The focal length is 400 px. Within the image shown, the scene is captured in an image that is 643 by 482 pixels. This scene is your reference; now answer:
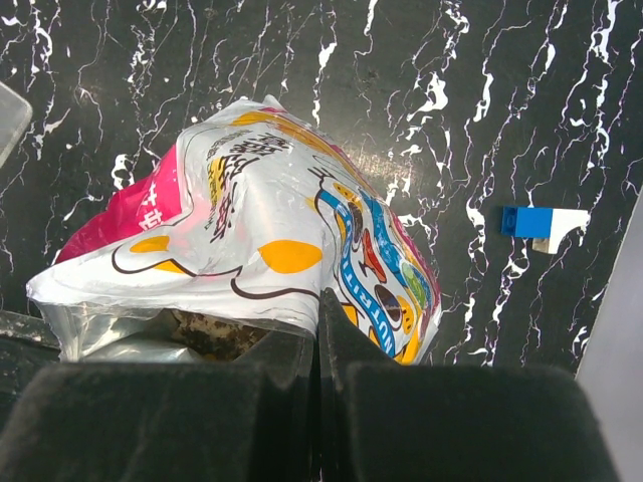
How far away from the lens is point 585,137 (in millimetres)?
436

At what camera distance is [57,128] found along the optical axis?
1.353 ft

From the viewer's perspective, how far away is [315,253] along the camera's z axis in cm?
13.2

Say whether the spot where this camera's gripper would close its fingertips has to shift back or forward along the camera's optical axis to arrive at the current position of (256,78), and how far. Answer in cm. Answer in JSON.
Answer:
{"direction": "forward", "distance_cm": 26.5}

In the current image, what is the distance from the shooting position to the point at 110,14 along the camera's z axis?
1.312ft

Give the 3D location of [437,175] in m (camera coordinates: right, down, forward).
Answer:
(0.128, -0.077, 0.435)

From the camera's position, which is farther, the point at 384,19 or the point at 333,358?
the point at 384,19

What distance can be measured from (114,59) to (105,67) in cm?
1.2

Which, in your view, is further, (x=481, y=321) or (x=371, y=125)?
(x=481, y=321)

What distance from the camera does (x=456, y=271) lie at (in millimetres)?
450

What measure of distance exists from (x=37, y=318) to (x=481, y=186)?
1.708 ft

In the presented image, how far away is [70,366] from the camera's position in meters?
0.033

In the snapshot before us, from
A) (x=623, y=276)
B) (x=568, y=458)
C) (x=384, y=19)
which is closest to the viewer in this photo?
(x=568, y=458)

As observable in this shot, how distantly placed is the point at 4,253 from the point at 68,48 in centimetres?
23.1

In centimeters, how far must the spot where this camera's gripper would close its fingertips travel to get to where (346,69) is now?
33.8

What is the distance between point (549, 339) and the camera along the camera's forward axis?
46.6 cm

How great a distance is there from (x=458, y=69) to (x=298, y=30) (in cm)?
17.5

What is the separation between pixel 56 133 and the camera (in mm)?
413

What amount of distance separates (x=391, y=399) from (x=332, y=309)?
8.6cm

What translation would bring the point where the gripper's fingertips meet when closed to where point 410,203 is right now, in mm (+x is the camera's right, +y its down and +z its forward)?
(100, -66, 289)

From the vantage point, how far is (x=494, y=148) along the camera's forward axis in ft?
1.422

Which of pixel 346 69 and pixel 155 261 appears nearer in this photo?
pixel 155 261

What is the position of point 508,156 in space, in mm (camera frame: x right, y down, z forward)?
(208, -99, 435)

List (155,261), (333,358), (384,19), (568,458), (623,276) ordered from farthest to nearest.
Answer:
1. (623,276)
2. (384,19)
3. (155,261)
4. (333,358)
5. (568,458)

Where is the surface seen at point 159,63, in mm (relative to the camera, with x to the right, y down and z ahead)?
(-170, -190, 408)

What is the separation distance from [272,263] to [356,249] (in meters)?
0.059

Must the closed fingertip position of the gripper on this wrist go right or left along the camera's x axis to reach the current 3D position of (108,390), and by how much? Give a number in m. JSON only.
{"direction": "left", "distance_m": 0.016}
